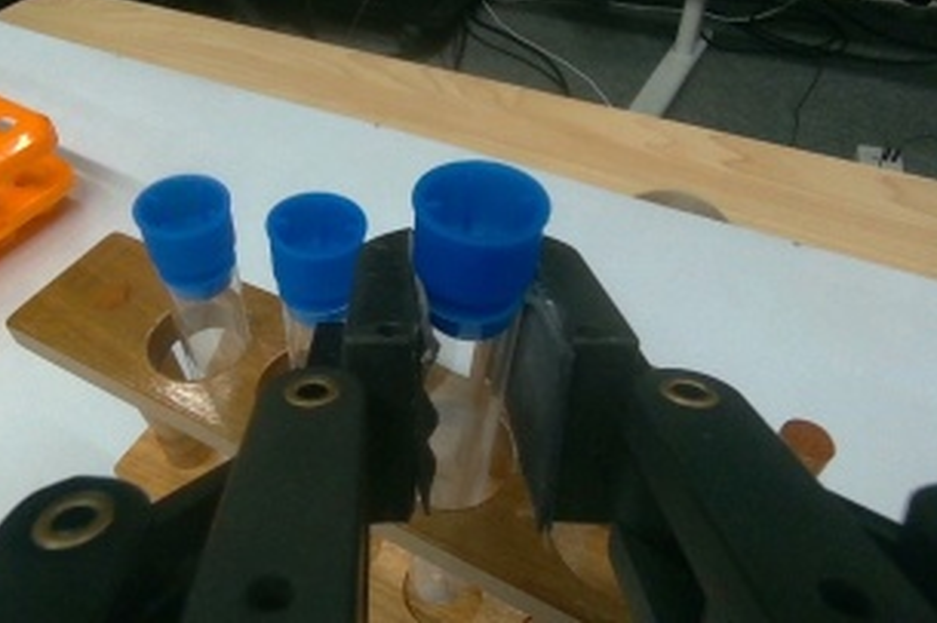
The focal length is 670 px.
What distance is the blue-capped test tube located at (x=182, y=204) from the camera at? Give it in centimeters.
11.6 cm
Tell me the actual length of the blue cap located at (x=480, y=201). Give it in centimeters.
2.0 cm
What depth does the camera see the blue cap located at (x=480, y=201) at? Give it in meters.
0.075 m
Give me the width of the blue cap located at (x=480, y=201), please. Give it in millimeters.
13 mm
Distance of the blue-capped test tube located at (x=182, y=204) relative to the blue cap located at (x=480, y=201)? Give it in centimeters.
6.2 cm
